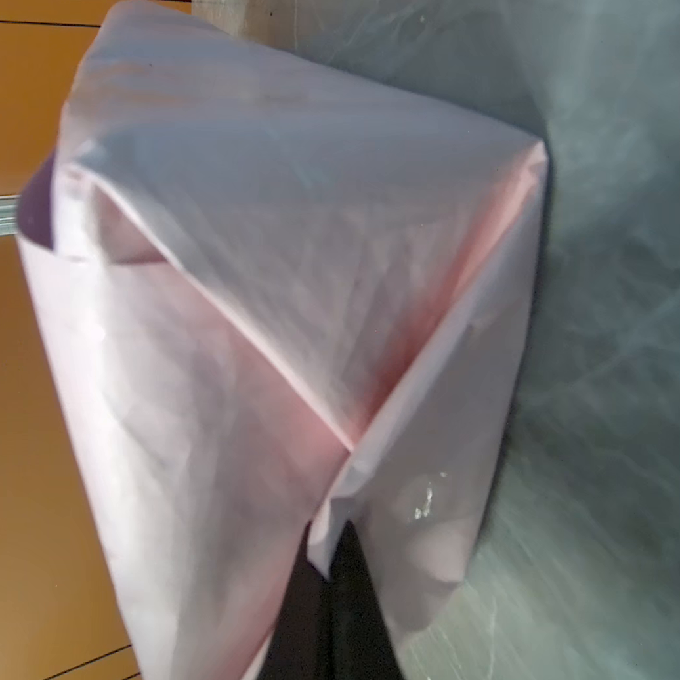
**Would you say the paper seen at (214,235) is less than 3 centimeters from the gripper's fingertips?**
no

